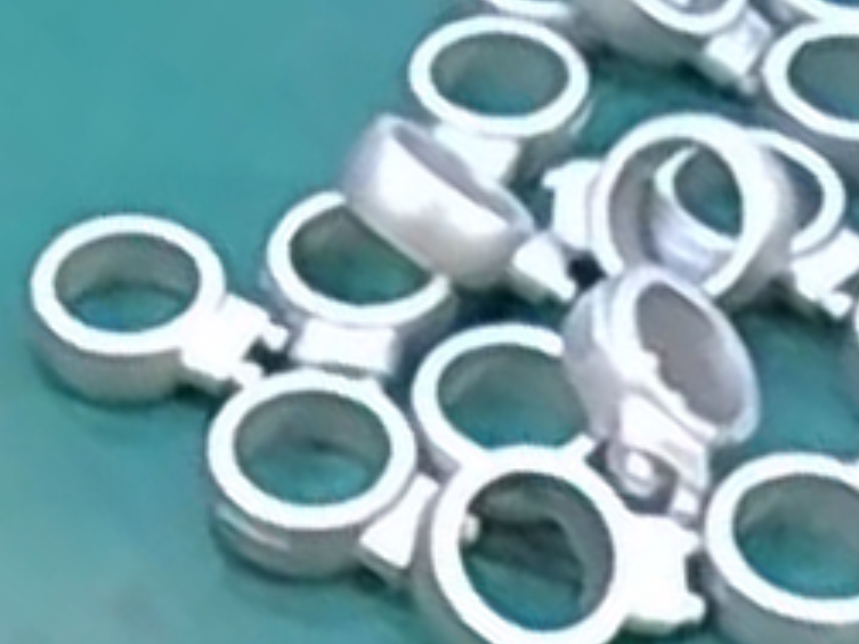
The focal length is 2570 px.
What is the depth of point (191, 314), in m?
0.331
